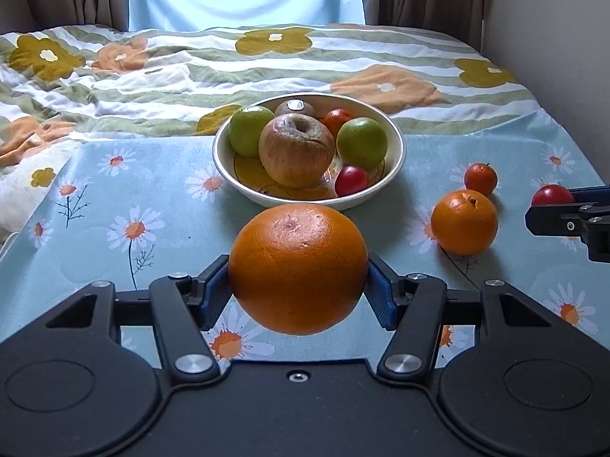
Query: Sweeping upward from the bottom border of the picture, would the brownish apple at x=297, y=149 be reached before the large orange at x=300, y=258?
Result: no
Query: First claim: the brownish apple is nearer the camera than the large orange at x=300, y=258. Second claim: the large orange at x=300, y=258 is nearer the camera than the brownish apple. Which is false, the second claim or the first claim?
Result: the first claim
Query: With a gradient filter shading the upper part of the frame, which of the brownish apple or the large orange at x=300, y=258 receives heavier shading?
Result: the brownish apple
